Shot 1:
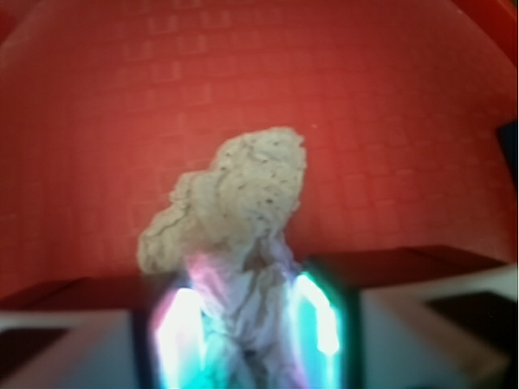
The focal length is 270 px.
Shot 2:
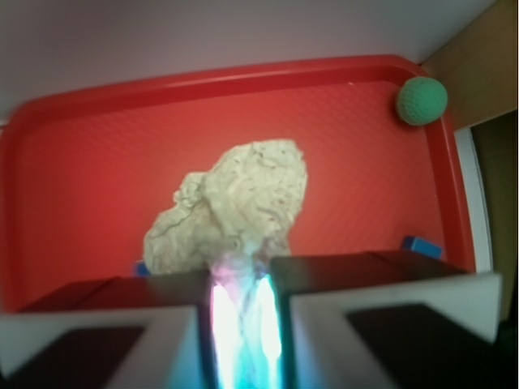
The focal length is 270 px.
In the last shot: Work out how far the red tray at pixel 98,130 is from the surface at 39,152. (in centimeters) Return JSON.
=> {"result_cm": 5.9}
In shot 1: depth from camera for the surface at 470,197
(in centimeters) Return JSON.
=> {"result_cm": 7.7}
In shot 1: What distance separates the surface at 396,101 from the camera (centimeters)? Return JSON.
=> {"result_cm": 8.0}
